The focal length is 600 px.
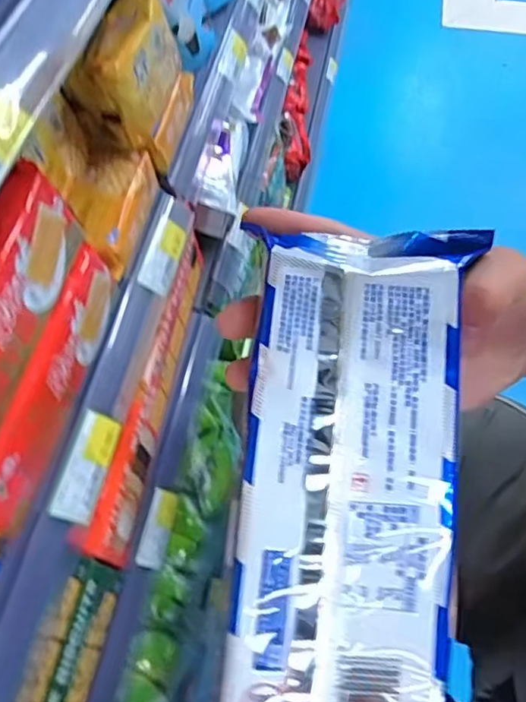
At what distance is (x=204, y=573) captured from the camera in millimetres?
877

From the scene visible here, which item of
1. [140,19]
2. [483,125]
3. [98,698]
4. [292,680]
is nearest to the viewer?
[292,680]

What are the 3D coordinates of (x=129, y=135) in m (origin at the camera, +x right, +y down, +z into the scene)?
(-0.131, -0.219, 0.592)

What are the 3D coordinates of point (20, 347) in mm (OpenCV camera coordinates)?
(-171, -8, 460)

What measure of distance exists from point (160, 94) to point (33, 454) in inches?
14.54

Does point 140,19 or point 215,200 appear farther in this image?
point 215,200

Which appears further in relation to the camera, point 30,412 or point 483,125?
point 483,125

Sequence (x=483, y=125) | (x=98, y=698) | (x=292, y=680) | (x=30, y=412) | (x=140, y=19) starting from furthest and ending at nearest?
(x=483, y=125)
(x=98, y=698)
(x=140, y=19)
(x=30, y=412)
(x=292, y=680)

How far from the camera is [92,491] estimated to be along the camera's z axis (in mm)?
543

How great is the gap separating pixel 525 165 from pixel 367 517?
1636mm

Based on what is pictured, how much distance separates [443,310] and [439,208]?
1.59 m

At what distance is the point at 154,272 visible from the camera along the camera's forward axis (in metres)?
0.62

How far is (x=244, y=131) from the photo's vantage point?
96.7 cm

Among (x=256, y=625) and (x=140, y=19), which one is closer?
(x=256, y=625)

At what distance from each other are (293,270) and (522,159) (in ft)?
5.27

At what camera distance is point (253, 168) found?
3.418 ft

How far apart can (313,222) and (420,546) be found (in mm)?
161

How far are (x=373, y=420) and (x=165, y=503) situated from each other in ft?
1.94

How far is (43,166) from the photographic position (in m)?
0.53

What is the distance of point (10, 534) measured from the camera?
49.5 cm

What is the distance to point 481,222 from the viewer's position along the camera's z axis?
1.72 m

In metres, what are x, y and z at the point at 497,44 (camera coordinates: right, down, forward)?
(0.726, -0.947, 1.655)

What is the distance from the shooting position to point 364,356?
0.27 metres
